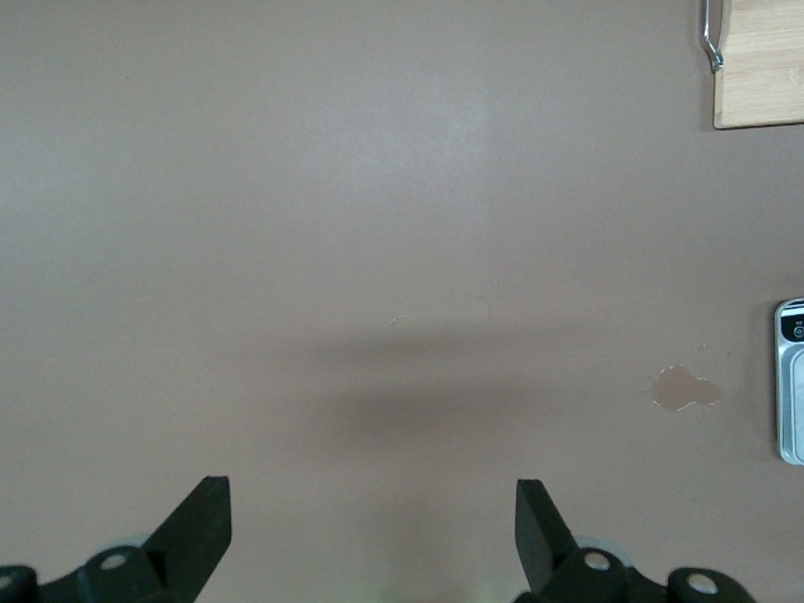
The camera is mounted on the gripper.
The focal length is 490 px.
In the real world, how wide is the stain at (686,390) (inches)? 1.9 in
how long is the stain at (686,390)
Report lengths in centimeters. 7.2 cm
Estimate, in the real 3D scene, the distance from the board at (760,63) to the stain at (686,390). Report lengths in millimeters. 375 mm
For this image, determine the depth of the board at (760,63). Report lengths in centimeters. 52.5 cm
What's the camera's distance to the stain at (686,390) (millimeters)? 594 mm
